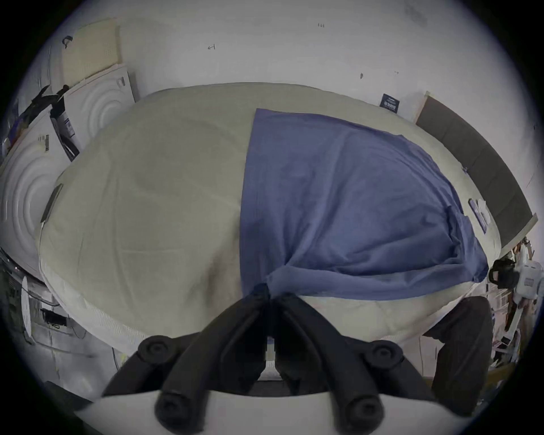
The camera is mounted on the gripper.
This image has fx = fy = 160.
From where the picture was taken, pixel (249,164) is about twenty-four centimetres away.
Taking depth into account, pixel (249,79) and pixel (137,234) are one hundred seven centimetres apart.
Going straight from pixel (249,164) to pixel (174,290) covers twenty centimetres.
Measured from the camera, pixel (150,252) is sixteen centimetres away.
Between pixel (174,290) and pixel (295,159), the one that lies farther from the camera is pixel (295,159).
